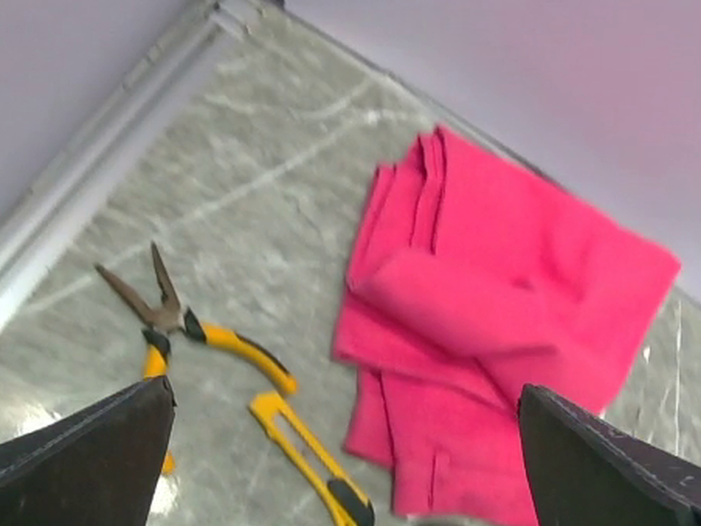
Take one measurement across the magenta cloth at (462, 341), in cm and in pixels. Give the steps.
Actual span ≈ 24.6 cm
Opposite edges: (344, 282), (604, 412)
Span in the image = √((604 − 344)² + (412 − 282)²) = 291 px
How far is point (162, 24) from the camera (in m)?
0.511
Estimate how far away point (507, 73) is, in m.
0.563
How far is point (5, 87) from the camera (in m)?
0.337
